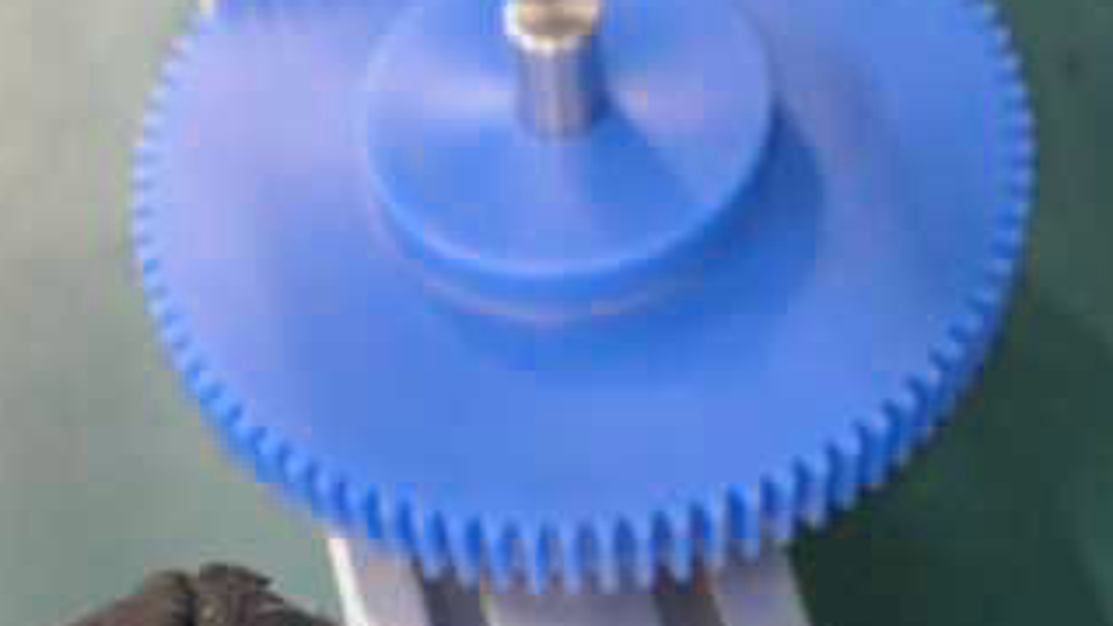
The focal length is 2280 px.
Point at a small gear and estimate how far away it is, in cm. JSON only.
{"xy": [586, 187], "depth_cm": 29.0}
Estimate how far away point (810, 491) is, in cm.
28.1
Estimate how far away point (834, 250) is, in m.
0.290
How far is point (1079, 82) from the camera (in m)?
0.353
